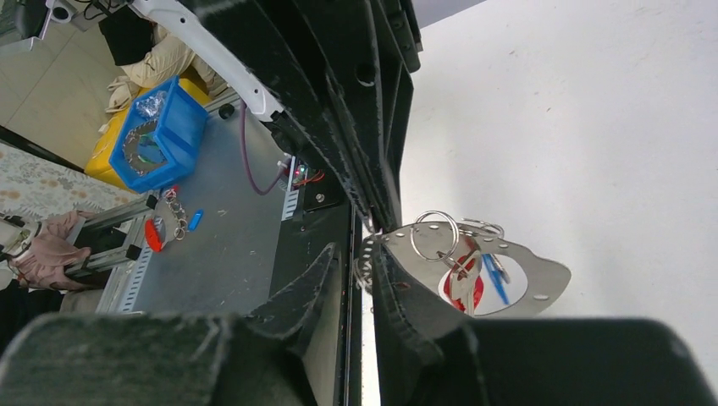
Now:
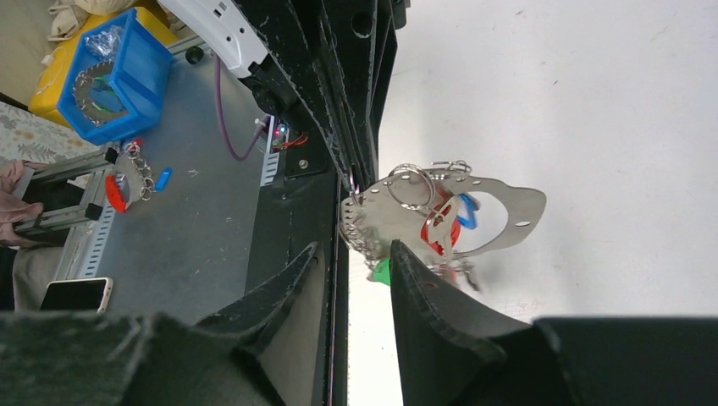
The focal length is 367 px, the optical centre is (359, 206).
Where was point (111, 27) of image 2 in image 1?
[157, 92]
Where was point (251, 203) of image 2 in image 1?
[273, 237]
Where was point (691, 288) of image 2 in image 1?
[695, 291]
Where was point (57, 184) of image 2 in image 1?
[104, 231]
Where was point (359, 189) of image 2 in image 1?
moved
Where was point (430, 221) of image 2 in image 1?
moved
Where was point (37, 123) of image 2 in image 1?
[91, 184]
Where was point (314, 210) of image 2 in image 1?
[330, 239]
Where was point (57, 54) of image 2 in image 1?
[112, 123]
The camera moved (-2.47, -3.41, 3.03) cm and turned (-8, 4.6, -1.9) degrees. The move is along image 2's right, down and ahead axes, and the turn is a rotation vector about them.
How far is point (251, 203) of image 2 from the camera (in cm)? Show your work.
In image 1: (273, 237)
Lens distortion: small
Without the rotation = (273, 237) rotated by (8, -4.6, 1.9) degrees = (241, 182)
Disparity in y = 182 − 203 = -21 px
Pixels from centre = 182 − 206 = -24 px
Depth = (focal length × move down − pixels from centre × move ahead) / disparity = (367 × (-3.41) − (-24) × 3.03) / (-21) = (-1251.47 − (-72.72)) / (-21) = -1178.75 / (-21) = 56.1 cm
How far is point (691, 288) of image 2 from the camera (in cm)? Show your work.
In image 1: (695, 291)
Lens distortion: small
Without the rotation = (695, 291) rotated by (8, -4.6, 1.9) degrees = (636, 244)
Disparity in x = 636 − 691 = -55 px
Pixels from centre = 636 − 359 = 277 px
Depth = (focal length × move right − pixels from centre × move ahead) / disparity = (367 × (-2.47) − 277 × 3.03) / (-55) = (-906.49 − 839.31) / (-55) = -1745.8 / (-55) = 31.7 cm
